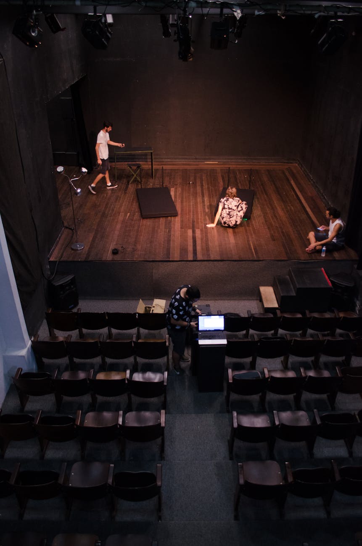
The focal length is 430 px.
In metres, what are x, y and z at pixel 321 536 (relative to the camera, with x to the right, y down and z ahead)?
(1.23, 2.33, 3.82)

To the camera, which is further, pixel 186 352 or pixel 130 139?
pixel 130 139

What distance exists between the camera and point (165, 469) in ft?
14.4

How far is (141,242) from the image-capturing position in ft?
25.1

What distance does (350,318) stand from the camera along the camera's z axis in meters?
5.83

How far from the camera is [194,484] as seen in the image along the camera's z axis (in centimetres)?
425

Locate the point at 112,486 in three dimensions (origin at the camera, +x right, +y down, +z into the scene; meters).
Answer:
(-0.57, 1.78, 3.61)

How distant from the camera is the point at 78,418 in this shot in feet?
14.1

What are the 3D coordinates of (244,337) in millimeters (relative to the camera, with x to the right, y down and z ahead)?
(896, 911, 6156)

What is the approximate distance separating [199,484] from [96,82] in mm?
9695

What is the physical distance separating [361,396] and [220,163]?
25.7 ft

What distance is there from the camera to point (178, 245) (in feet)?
24.8

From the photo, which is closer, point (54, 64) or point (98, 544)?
point (98, 544)

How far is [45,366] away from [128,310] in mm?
1644

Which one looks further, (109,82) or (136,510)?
(109,82)

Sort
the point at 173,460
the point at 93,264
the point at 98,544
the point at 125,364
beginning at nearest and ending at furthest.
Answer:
the point at 98,544, the point at 173,460, the point at 125,364, the point at 93,264

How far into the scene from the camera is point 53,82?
753 centimetres

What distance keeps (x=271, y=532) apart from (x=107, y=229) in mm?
5696

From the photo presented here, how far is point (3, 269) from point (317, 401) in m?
3.97

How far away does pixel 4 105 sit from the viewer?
5.38 metres

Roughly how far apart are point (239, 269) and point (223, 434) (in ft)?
10.0

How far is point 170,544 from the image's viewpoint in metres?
3.77

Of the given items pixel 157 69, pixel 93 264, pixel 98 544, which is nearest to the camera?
pixel 98 544
